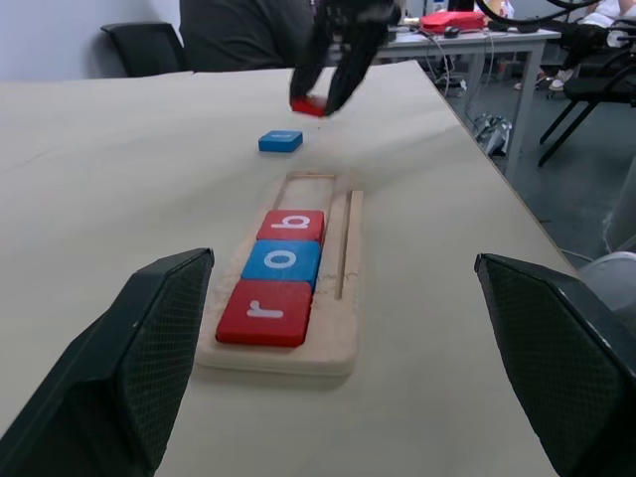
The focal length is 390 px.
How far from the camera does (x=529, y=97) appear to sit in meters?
1.313

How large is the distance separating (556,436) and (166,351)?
0.232ft

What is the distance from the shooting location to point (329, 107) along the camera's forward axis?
0.318 meters

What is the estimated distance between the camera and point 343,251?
0.585 feet

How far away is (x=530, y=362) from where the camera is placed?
7.6 cm

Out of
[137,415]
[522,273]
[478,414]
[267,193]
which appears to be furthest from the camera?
[267,193]

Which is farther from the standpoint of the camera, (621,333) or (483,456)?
(483,456)

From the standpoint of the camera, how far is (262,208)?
0.729 ft

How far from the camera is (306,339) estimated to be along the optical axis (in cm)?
13.5

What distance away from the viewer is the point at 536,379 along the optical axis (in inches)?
2.93

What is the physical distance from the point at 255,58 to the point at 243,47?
1.48 inches

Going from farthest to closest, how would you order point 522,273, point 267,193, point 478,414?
point 267,193
point 478,414
point 522,273

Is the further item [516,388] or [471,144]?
[471,144]

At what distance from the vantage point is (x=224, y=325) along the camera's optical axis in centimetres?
13.5

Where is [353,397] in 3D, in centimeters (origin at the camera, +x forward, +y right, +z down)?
(12.2, 1.2, 4.8)

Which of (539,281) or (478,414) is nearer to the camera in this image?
(539,281)

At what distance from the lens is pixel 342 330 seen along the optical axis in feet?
0.450

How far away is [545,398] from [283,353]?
79 millimetres

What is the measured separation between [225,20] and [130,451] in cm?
106.5

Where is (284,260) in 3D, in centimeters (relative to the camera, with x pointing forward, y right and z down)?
(16.6, -1.3, 0.7)

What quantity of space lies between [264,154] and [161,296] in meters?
0.258

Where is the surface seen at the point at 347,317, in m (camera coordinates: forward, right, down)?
(0.142, 0.011, 0.026)

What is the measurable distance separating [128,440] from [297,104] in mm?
310
